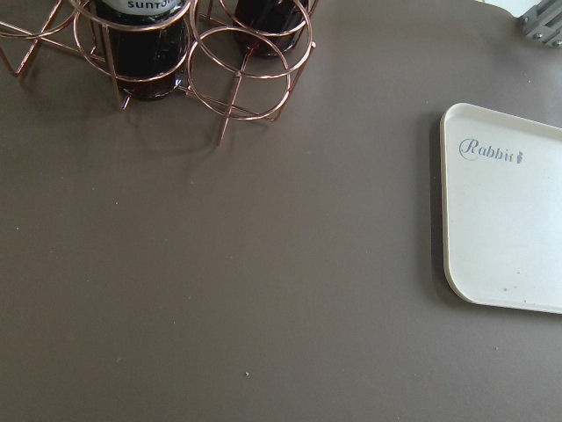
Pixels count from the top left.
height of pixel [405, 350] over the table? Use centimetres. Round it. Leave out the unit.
0

